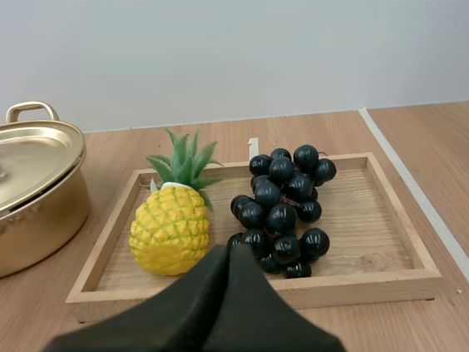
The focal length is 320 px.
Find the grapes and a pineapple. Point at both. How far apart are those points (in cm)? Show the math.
Grapes: pixel (283, 210), depth ≈ 23.0 cm
Pineapple: pixel (170, 229), depth ≈ 22.1 cm
Offset across the image ≈ 7.8 cm
Depth offset = 23.0 - 22.1 = 0.9 cm
Distance = √(offset across the image² + depth offset²) = √(7.8² + 0.9²) = 7.9 cm
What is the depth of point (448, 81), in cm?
46.9
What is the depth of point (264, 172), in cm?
30.3
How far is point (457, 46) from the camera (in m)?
0.439
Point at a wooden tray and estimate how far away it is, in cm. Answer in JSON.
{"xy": [399, 288], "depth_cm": 22.1}
